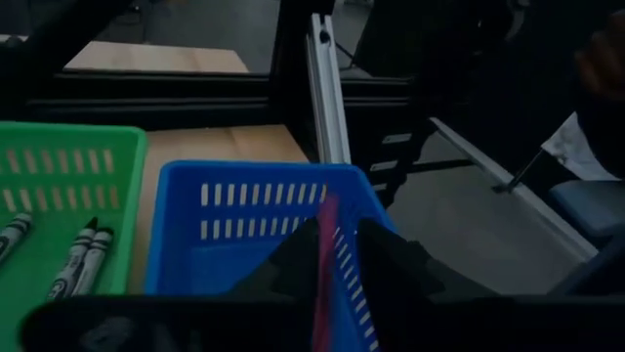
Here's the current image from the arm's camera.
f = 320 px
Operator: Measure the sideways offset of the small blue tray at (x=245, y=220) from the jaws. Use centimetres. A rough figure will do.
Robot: Left 5 centimetres.
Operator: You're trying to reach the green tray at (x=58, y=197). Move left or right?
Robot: Left.
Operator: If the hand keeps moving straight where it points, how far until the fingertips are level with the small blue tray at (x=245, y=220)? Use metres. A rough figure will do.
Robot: Approx. 0.07 metres.
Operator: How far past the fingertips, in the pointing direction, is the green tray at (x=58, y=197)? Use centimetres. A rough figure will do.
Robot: Approx. 6 centimetres.
